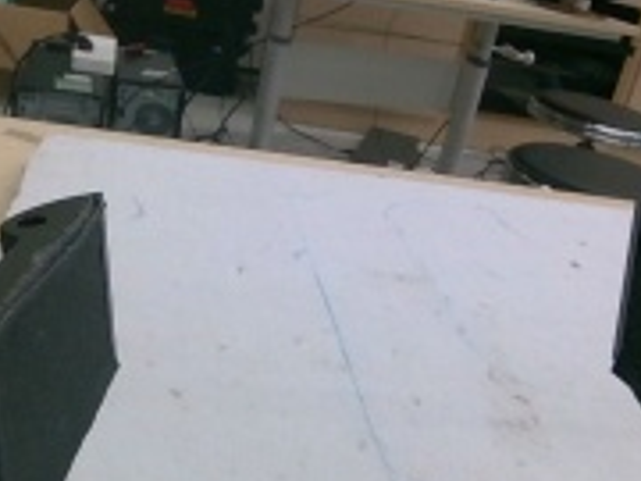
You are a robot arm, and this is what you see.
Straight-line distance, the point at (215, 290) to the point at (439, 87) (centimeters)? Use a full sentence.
The segment joining the point at (215, 290) and the point at (439, 87) has a length of 256.7 cm.
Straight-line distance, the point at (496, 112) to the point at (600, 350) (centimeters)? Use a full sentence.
The segment joining the point at (496, 112) and the point at (600, 350) has a length of 251.8 cm.
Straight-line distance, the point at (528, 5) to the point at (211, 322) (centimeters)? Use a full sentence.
The segment joining the point at (528, 5) and the point at (211, 322) has a length of 175.0 cm.
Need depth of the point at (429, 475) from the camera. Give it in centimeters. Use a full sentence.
The camera sees the point at (429, 475) at a depth of 24.4 cm.
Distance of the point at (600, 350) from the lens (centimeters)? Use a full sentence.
The distance from the camera to the point at (600, 350) is 34.6 cm.
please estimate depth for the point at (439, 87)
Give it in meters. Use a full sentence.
Looking through the camera, the point at (439, 87) is about 2.780 m away.
